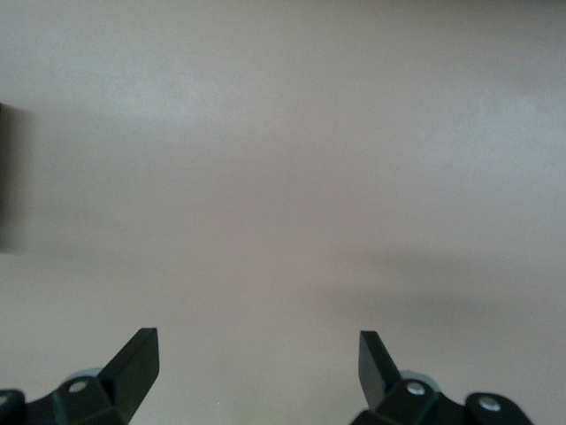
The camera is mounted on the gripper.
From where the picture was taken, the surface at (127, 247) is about 59 cm away.
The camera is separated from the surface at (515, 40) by 52 cm.
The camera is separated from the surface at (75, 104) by 56 cm.
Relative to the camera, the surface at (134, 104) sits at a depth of 55 cm.
